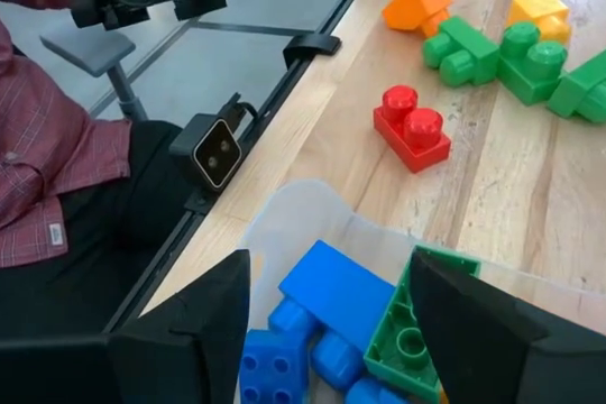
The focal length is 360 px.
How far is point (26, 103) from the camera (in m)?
0.53
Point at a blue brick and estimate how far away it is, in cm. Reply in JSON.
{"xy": [273, 364], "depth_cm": 17.2}
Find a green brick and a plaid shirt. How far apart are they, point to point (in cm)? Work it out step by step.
Green brick: pixel (460, 52), depth ≈ 30.3 cm
Plaid shirt: pixel (26, 150), depth ≈ 52.5 cm
Difference across the image ≈ 53.8 cm
Depth difference = 52.5 − 30.3 = 22.2 cm
Total distance = √(difference across the image² + depth difference²) = √(53.8² + 22.2²) = 58.2 cm
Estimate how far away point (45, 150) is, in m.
0.55
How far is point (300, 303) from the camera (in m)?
0.20
